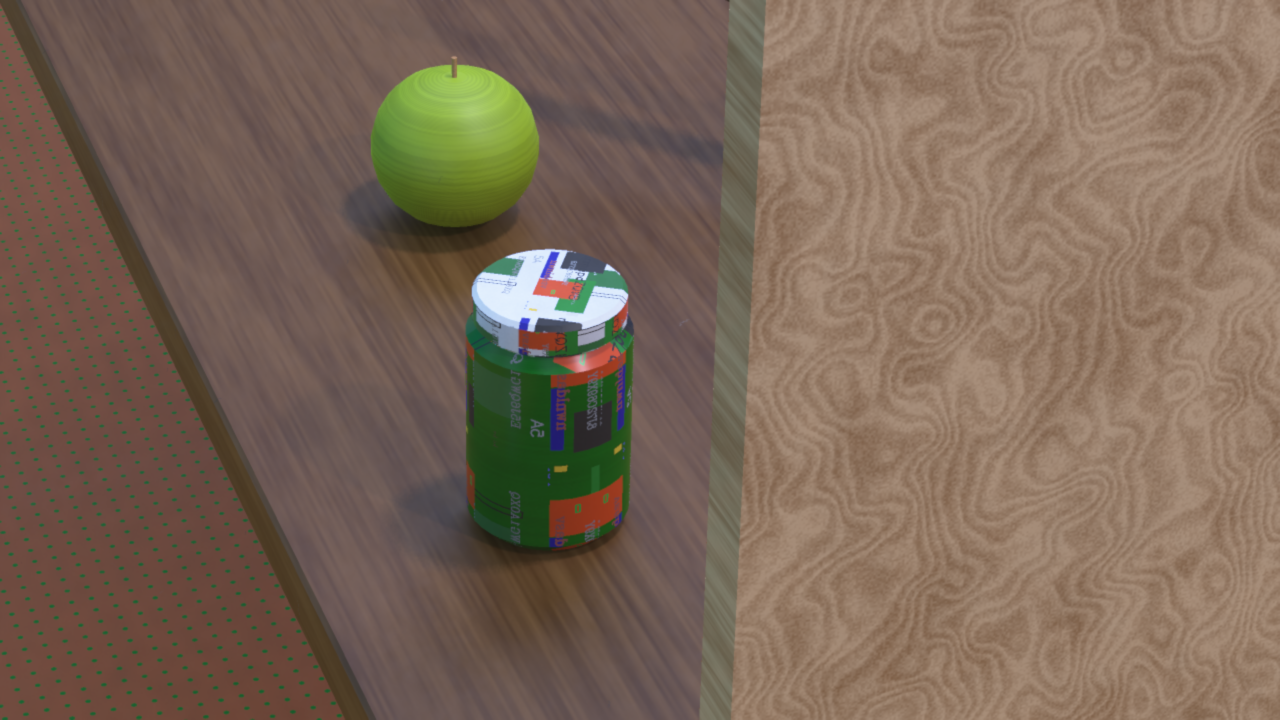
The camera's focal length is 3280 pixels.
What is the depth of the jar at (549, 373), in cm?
133.8
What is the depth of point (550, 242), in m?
1.562
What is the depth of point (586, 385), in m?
1.305
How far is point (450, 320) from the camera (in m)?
1.501
